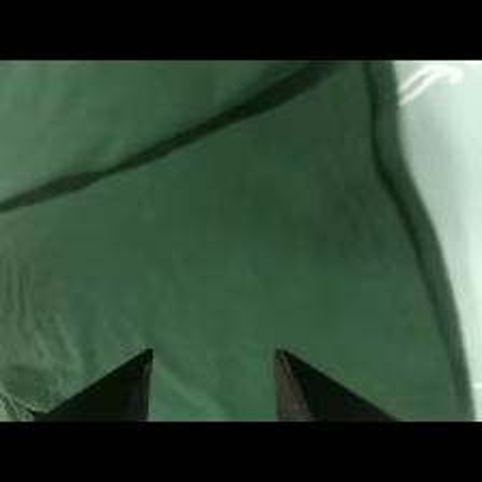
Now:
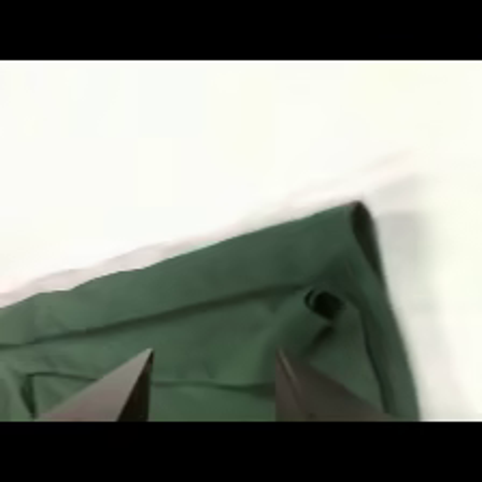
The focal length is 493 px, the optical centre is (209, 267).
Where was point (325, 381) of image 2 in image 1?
on the gripper
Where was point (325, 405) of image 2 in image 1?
on the gripper
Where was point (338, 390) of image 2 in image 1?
on the gripper
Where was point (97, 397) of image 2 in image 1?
on the gripper
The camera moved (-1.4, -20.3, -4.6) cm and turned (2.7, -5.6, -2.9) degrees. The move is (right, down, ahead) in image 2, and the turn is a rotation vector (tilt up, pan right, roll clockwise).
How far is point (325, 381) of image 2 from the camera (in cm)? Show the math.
Same point in image 1: it moves with the camera, so can't triangulate
Depth ≈ 16.0 cm
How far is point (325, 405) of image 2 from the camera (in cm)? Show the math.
Same point in image 1: it moves with the camera, so can't triangulate
Depth ≈ 14.2 cm
